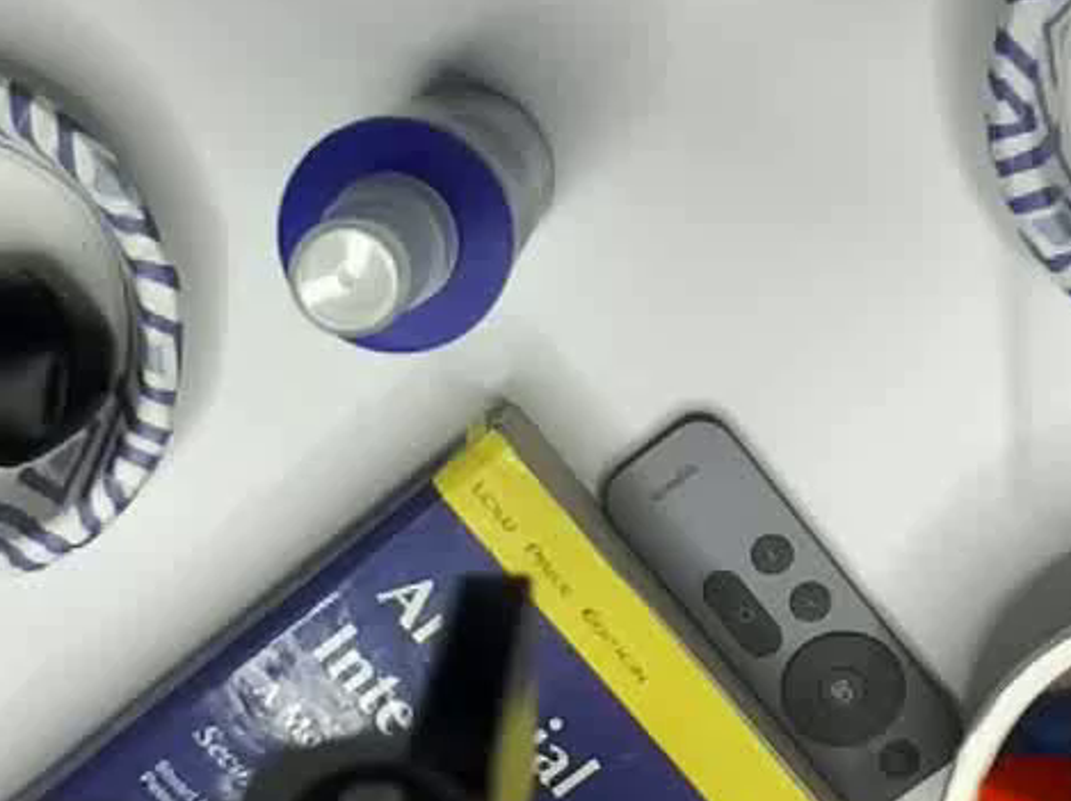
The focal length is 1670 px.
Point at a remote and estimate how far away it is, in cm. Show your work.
Location: (704, 519)
Edges: (647, 447), (919, 781)
Span in the image = √((919 − 647)² + (781 − 447)²) = 431 px
Physical span ≈ 14.0 cm
Depth = focal length × physical span ÷ span in the image = 1670 × 14.0 ÷ 431 = 54.2 cm
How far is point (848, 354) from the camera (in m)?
0.505
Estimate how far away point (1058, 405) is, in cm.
50.8
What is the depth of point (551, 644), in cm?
48.5
